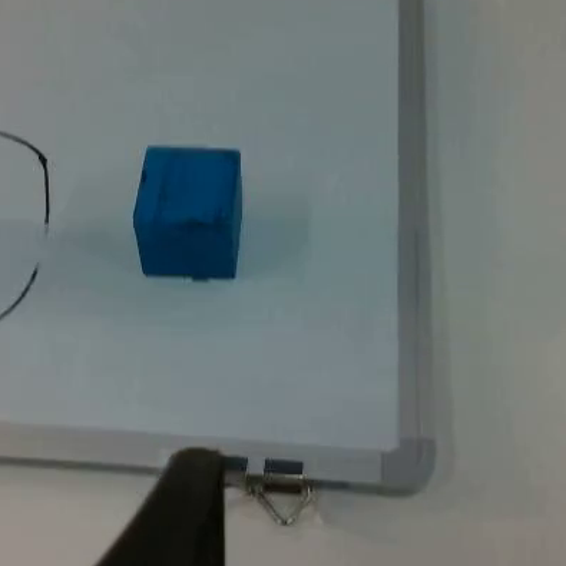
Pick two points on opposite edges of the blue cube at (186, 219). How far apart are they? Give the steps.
Actual size ≈ 6.6 cm
Edge pixels: (185, 276), (189, 148)
Size in pixels = √((189 − 185)² + (276 − 148)²) = 128 px
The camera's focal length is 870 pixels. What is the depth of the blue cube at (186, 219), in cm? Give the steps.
Depth = focal length × actual size ÷ size in pixels = 870 × 6.6 ÷ 128 = 44.9 cm
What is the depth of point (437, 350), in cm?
42.9
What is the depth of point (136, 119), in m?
0.530
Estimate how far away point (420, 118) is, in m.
0.523
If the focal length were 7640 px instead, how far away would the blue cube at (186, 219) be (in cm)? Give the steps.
Depth = focal length × actual size ÷ size in pixels = 7640 × 6.6 ÷ 128 = 393.9 cm
